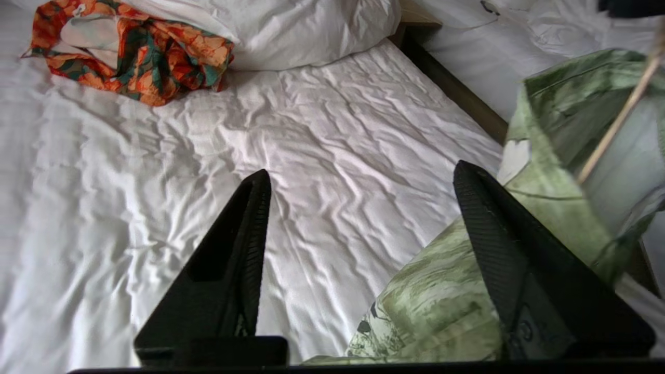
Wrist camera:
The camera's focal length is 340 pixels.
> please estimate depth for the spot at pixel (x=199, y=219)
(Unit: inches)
21.1
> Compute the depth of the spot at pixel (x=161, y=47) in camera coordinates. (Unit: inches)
27.7
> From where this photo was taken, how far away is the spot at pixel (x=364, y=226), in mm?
574
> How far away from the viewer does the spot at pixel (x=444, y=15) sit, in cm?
163.6
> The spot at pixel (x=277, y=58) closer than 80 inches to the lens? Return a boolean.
True
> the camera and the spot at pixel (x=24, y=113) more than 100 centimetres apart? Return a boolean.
False
